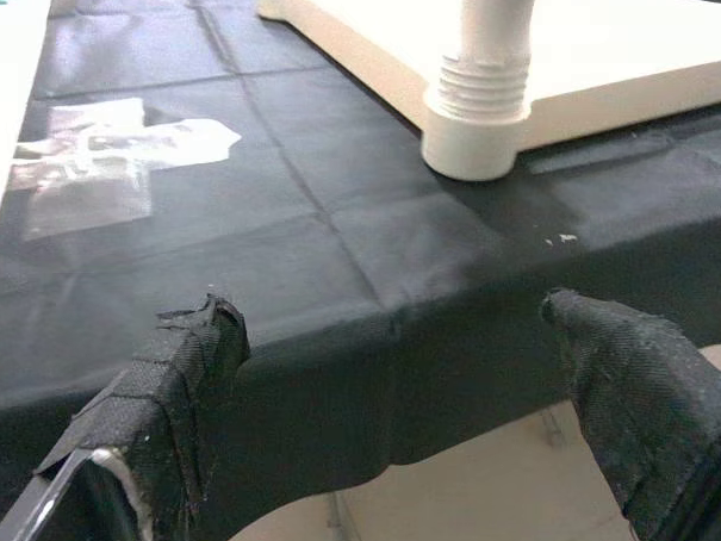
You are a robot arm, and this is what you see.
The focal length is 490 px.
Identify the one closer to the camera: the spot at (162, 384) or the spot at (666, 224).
It's the spot at (162, 384).
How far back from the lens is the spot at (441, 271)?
Around 229 mm.
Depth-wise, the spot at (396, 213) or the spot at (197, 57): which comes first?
The closer one is the spot at (396, 213).
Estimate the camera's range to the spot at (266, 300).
Roughly 213 mm from the viewpoint.
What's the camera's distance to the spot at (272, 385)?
Its depth is about 198 mm.
